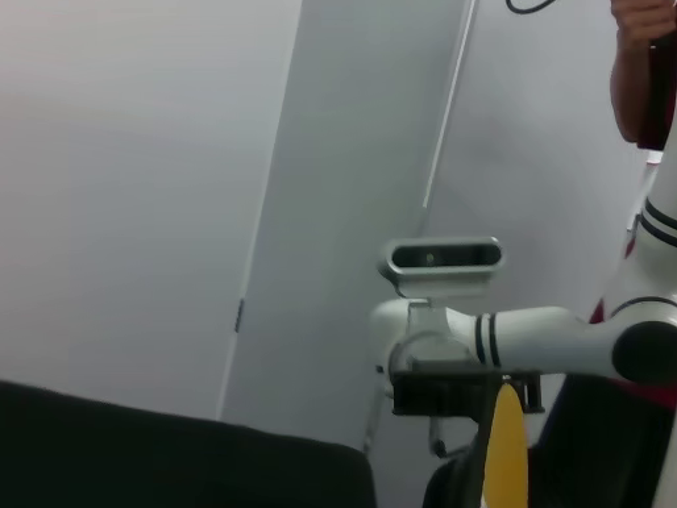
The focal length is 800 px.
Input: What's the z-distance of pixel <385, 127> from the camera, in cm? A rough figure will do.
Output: 107 centimeters
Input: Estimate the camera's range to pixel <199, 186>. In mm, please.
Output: 947 millimeters
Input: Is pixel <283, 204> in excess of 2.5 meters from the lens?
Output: no
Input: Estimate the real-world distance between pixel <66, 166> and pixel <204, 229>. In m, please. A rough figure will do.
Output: 0.17 meters
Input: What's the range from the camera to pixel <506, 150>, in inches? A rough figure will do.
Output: 46 inches
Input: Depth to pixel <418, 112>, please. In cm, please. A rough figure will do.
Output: 109 centimeters
